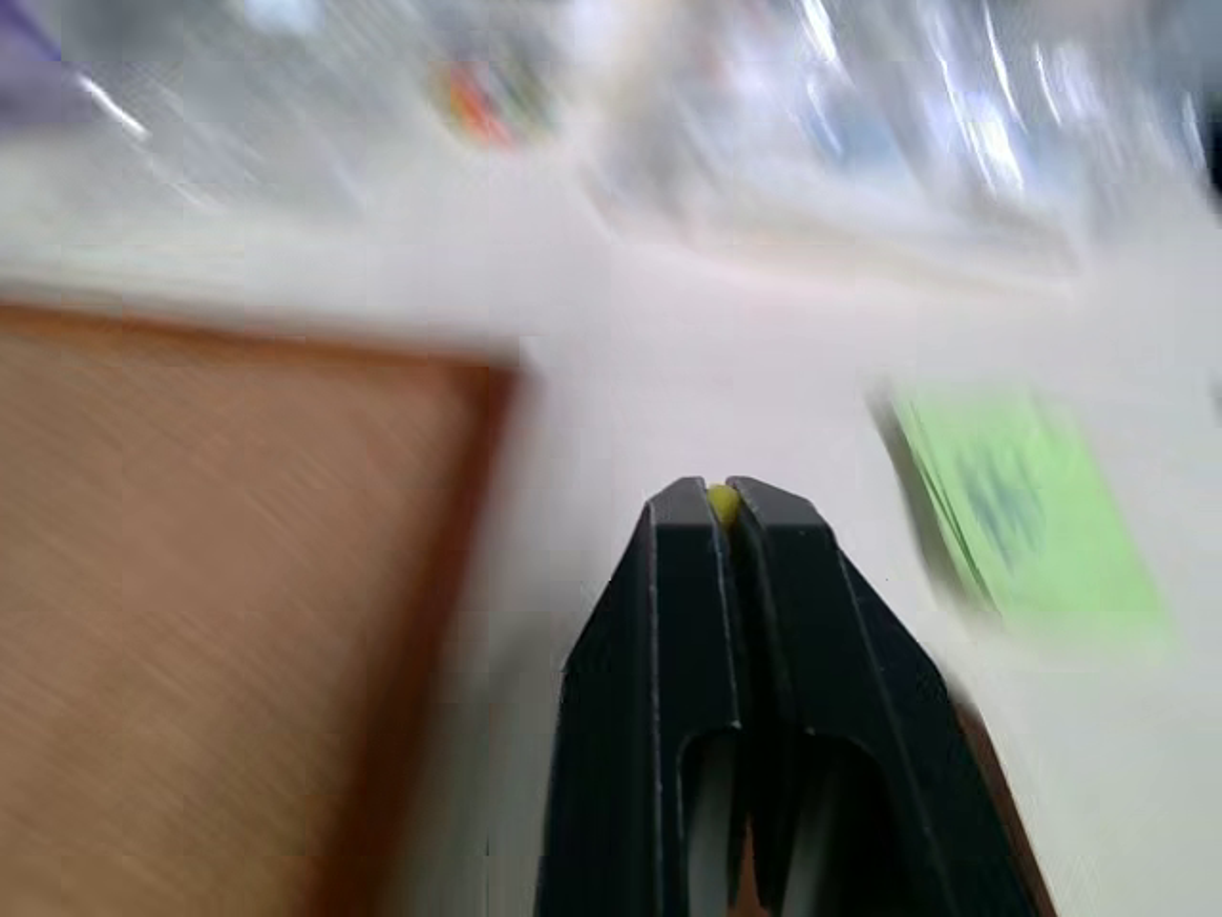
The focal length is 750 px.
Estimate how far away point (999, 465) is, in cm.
24.6
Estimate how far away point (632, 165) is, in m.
0.346
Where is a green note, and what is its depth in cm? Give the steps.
Location: (1033, 530)
Edges: (971, 398), (1080, 630)
Span in pixels = √((1080 - 971)² + (630 - 398)²) = 256 px
True span ≈ 8.6 cm
Distance = focal length · true span / span in pixels = 750 · 8.6 / 256 = 25.2 cm
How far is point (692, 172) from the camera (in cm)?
33.6
